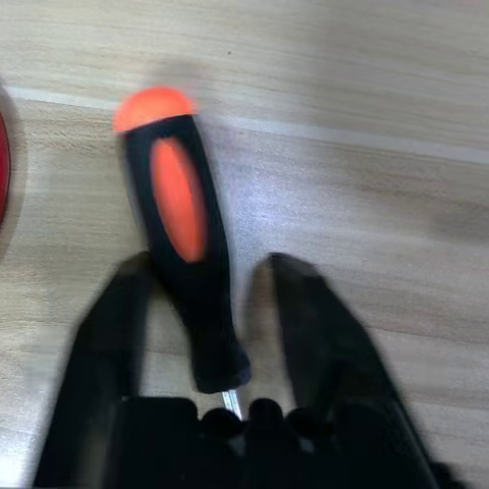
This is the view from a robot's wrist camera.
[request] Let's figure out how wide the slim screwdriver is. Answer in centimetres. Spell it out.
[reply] two centimetres
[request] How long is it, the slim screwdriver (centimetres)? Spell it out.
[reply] eight centimetres
